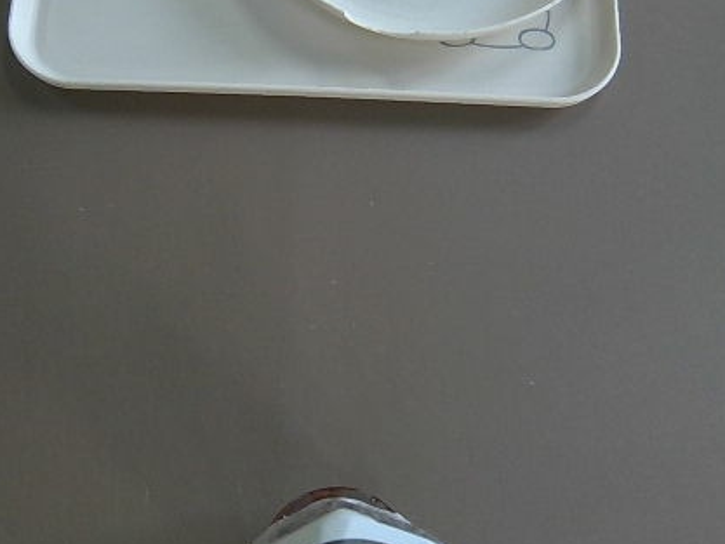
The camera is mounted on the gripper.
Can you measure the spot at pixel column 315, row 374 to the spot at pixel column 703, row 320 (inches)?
approx. 7.3 inches
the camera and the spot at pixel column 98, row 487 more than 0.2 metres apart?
yes
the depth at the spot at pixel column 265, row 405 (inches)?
approx. 14.4 inches
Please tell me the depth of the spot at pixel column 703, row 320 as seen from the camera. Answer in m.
approx. 0.395 metres
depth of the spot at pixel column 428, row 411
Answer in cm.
approx. 37.1 centimetres
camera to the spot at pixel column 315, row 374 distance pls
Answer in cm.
approx. 37.1 centimetres
